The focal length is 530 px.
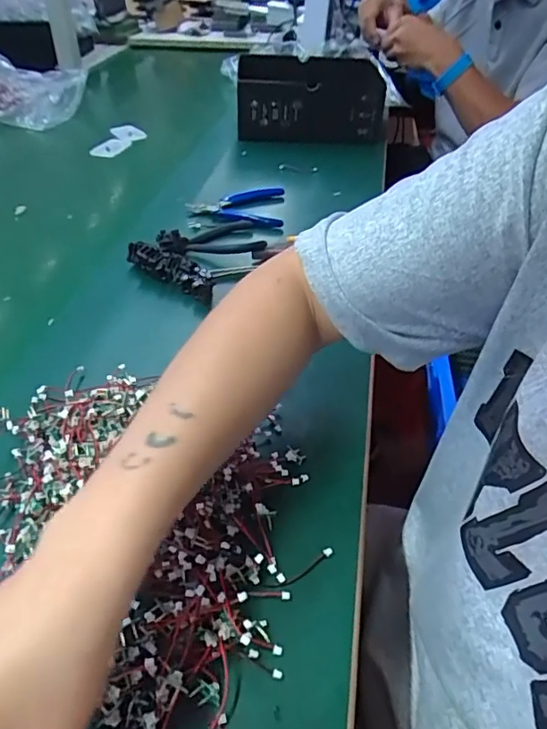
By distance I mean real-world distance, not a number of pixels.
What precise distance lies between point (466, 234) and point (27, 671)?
0.842 ft

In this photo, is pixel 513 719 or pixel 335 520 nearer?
pixel 513 719

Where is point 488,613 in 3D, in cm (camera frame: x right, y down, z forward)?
(11.3, 13.1, 27.9)

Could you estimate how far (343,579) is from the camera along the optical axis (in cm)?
32.4

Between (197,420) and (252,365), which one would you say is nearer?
(197,420)

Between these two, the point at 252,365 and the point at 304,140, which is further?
the point at 304,140

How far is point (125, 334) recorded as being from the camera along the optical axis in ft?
1.781

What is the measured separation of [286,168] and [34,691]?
743 millimetres

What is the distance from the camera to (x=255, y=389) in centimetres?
31.1

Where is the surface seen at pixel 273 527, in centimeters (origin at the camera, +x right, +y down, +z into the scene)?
(0.0, 10.6, 34.7)

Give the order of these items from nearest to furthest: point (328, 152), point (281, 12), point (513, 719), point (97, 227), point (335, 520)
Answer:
point (513, 719) → point (335, 520) → point (328, 152) → point (97, 227) → point (281, 12)

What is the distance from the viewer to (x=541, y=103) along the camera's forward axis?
0.223 m

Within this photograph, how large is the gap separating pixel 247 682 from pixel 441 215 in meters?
0.259

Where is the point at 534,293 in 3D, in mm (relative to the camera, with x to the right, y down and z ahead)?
(124, -34, 254)

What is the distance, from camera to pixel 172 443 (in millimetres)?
258

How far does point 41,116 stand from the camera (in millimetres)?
940

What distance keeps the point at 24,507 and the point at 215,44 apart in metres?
1.527

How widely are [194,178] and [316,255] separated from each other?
759mm

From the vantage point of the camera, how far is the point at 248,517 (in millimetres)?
348

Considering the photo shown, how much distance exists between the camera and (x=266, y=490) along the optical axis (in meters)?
0.361

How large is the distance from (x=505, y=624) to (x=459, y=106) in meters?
0.863

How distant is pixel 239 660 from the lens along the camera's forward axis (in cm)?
28.4

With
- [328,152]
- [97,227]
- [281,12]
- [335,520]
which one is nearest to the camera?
[335,520]
